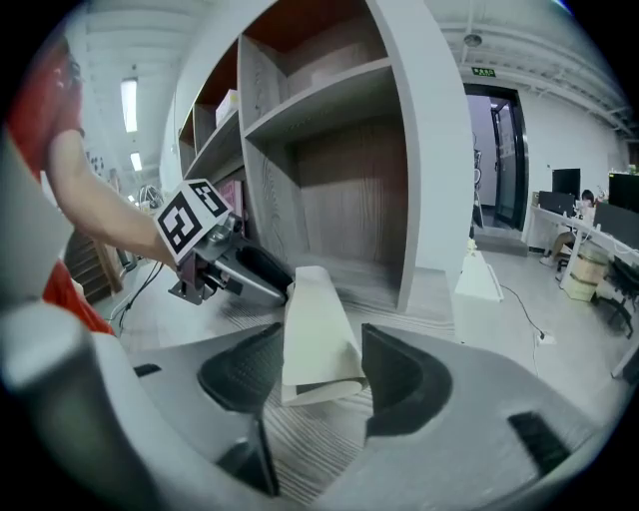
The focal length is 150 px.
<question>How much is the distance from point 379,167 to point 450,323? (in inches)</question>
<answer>10.4 inches</answer>
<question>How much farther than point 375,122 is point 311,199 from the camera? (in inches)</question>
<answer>5.6 inches</answer>
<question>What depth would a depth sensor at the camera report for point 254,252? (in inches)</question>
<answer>8.8 inches</answer>
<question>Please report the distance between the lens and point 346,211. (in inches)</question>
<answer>12.2 inches</answer>
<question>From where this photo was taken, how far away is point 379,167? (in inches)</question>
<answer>9.4 inches</answer>
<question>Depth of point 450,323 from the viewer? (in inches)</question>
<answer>5.4 inches</answer>
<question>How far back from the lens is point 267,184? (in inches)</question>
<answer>10.7 inches</answer>
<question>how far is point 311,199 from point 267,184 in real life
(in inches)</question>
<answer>4.5 inches</answer>
